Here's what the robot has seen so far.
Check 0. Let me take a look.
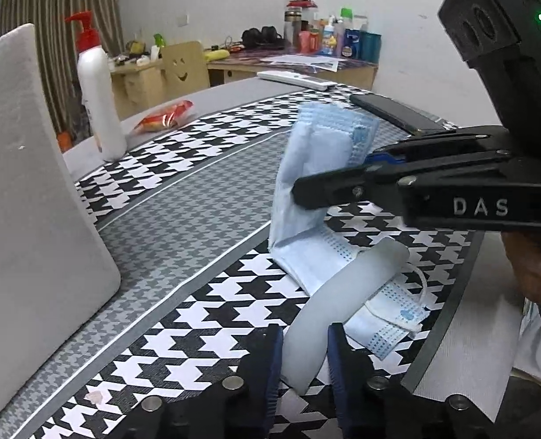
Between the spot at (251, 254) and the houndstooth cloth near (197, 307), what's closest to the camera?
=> houndstooth cloth near (197, 307)
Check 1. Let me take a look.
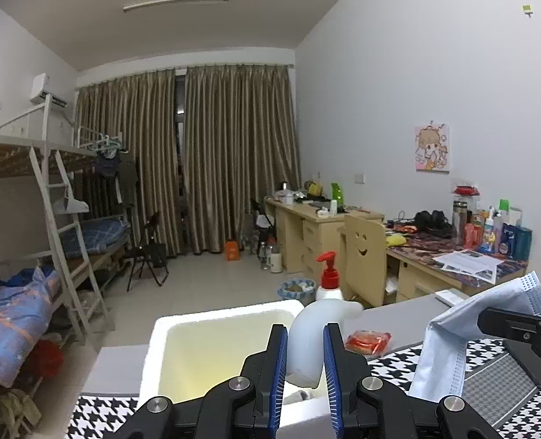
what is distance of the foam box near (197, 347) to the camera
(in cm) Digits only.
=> 23.5
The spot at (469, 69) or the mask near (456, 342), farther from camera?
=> spot at (469, 69)
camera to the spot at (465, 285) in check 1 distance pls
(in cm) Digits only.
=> 56.4
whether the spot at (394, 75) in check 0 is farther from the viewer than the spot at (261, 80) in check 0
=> yes
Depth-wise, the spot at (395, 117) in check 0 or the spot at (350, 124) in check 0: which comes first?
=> spot at (350, 124) in check 0
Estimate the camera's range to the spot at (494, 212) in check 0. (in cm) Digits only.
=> 6.6
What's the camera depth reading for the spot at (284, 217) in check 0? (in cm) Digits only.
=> 14.5
